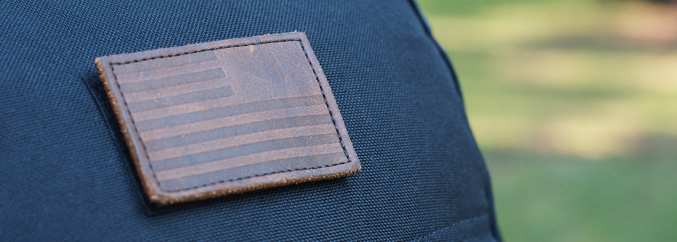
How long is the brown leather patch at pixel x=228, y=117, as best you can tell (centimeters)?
7.1 cm

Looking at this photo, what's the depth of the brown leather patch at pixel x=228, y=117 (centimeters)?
30.4 cm

